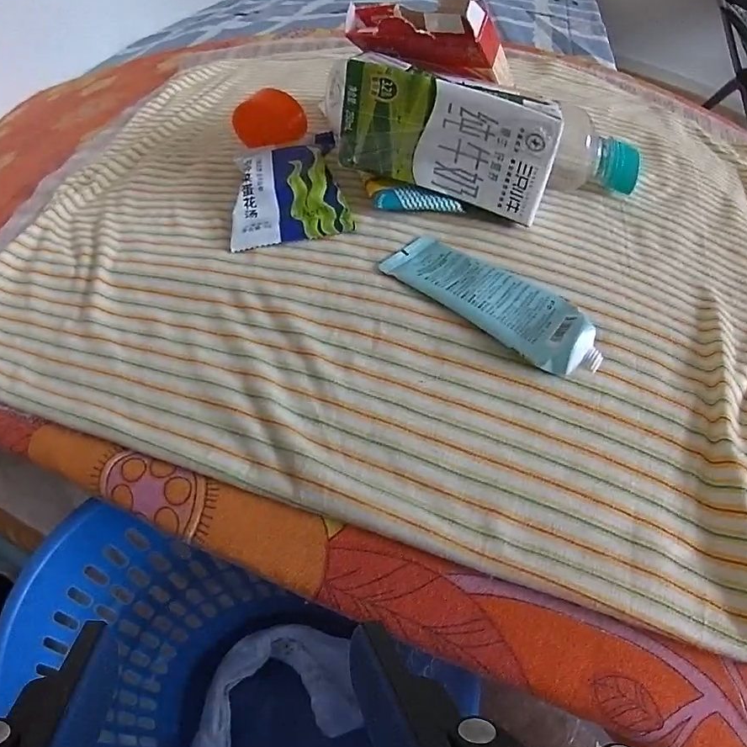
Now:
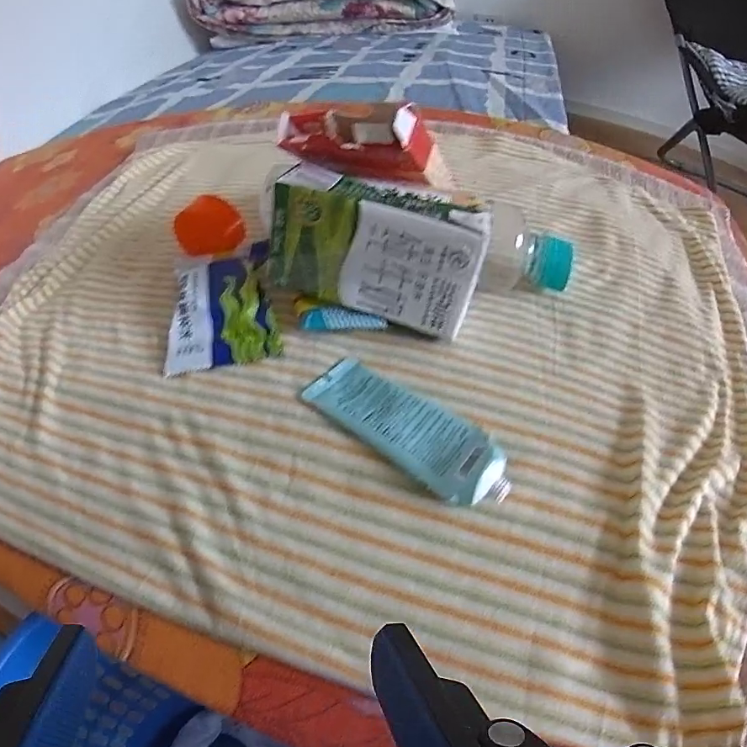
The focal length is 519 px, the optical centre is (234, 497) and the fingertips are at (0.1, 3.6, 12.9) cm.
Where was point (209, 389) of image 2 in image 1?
[280, 262]
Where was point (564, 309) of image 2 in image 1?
[632, 212]
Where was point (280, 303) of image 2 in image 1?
[349, 188]
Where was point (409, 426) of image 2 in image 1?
[495, 295]
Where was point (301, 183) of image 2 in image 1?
[375, 62]
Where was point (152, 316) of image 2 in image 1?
[212, 202]
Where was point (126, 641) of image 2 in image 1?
[192, 516]
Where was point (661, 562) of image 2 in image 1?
out of view
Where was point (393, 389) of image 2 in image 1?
[474, 263]
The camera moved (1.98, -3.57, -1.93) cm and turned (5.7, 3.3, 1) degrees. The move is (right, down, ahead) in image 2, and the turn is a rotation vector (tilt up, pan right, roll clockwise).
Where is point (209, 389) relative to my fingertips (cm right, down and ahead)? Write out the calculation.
Same point in image 1: (280, 262)
Lens distortion: too large to triangulate
Depth by eye ≈ 26.9 cm
Right of the camera = (x − centre x) × depth ÷ focal length = (209 − 234) × 26.9 ÷ 519 = -1.3 cm
Down from the camera = (y − centre y) × depth ÷ focal length = (389 − 497) × 26.9 ÷ 519 = -5.6 cm
Offset = (right, down, depth) − fingertips = (-1.3, -5.6, 26.9) − (0.1, 3.6, 12.9) = (-1.4, -9.2, 14.0) cm
Is that point where the fingertips would close? no
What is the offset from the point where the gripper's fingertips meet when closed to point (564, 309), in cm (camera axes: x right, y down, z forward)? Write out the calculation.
Same point in image 1: (632, 212)
Lens distortion: too large to triangulate
Depth by eye ≈ 24.3 cm
Right of the camera ≈ 19.3 cm
Down from the camera ≈ -11.0 cm
Offset = (right, down, depth) − fingertips = (19.3, -11.0, 24.3) − (0.1, 3.6, 12.9) = (19.2, -14.6, 11.4) cm
Is that point where the fingertips would close? no
